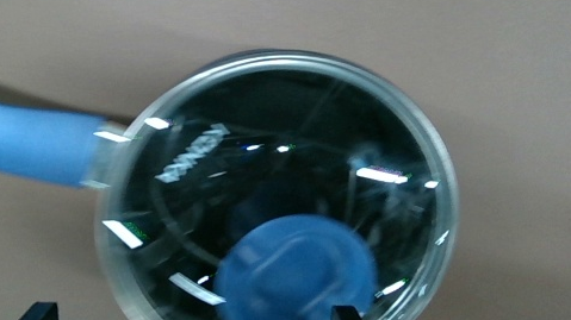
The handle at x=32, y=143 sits 112 mm from the gripper's fingertips.
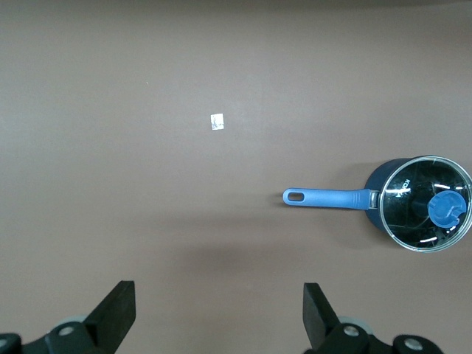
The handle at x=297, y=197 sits 368 mm from the gripper's fingertips.
